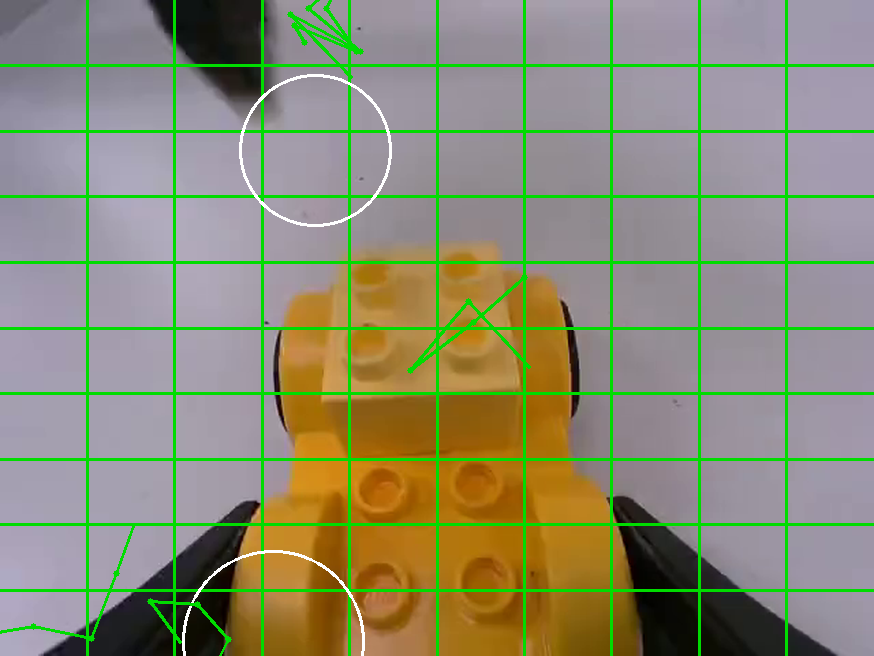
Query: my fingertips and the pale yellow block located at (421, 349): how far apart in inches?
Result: 1.4 inches
